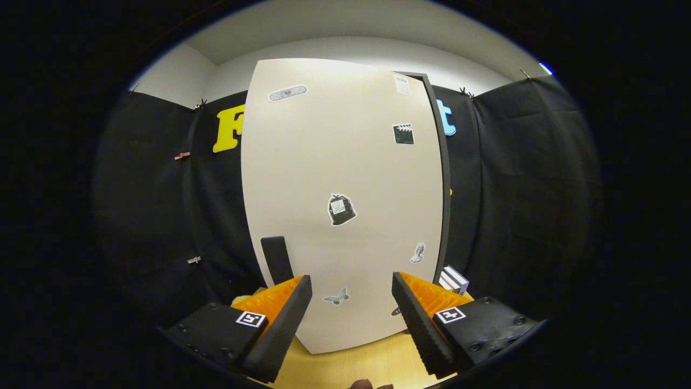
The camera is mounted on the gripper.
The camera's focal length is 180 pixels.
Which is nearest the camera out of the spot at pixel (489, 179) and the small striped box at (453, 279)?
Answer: Looks like the small striped box at (453, 279).
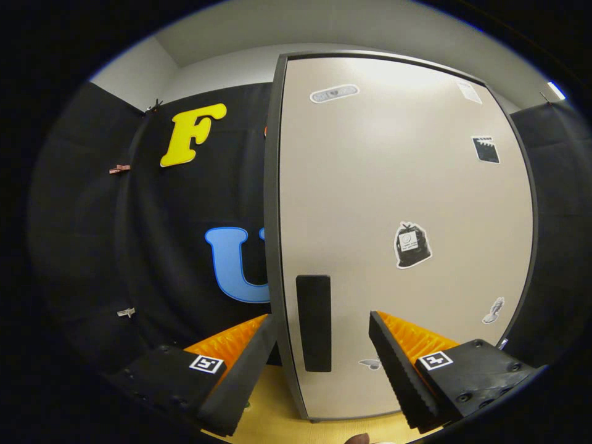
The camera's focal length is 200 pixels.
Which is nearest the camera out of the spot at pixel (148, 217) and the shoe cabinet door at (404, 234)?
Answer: Looks like the shoe cabinet door at (404, 234).
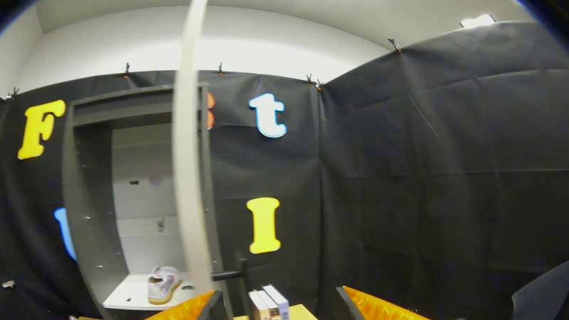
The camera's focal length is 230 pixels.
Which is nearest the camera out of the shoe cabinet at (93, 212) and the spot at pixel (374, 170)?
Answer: Looks like the shoe cabinet at (93, 212).
